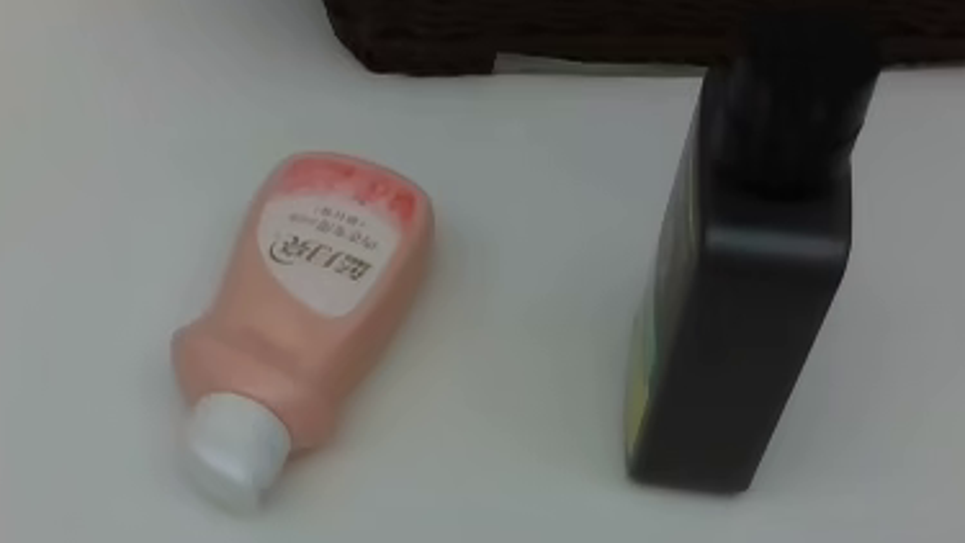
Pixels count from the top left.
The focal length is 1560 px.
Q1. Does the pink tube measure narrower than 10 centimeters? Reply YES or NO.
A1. YES

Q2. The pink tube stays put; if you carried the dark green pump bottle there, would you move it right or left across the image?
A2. left

